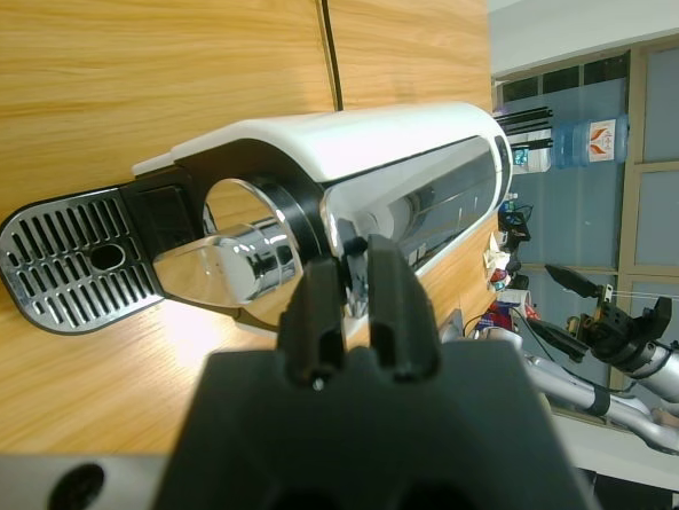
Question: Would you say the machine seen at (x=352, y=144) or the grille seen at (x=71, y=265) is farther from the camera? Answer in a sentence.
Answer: Of the machine seen at (x=352, y=144) and the grille seen at (x=71, y=265), the one farther from the camera is the grille.

